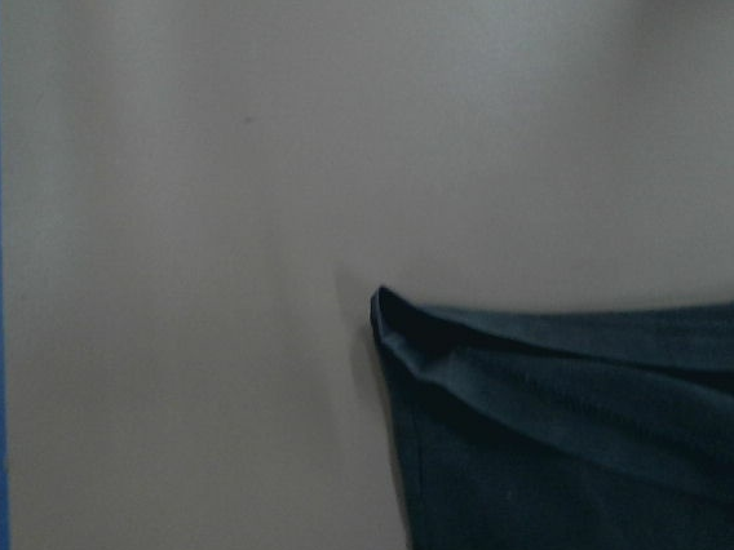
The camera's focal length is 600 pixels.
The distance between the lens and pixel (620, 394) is 25.3 cm.
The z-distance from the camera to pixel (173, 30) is 30.1 cm.
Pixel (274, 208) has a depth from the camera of 27.7 cm.
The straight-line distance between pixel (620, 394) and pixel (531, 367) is 3.9 cm.
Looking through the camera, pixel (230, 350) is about 25.8 cm away.
